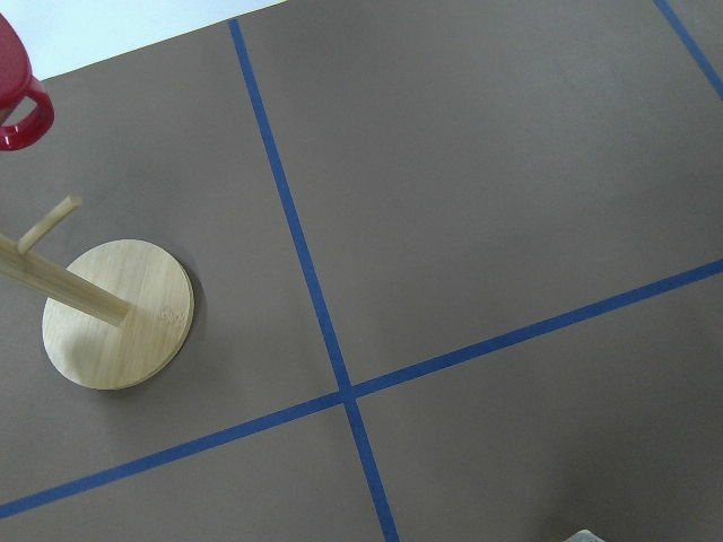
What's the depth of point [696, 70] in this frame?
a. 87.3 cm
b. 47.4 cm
b. 47.4 cm
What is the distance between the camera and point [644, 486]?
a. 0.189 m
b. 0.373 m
b. 0.373 m
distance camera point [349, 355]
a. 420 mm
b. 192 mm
a. 420 mm
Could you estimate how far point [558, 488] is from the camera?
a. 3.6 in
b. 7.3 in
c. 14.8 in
c. 14.8 in
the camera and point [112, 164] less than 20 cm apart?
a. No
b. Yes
a. No
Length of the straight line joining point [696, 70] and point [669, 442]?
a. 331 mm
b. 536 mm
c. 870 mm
a. 331 mm
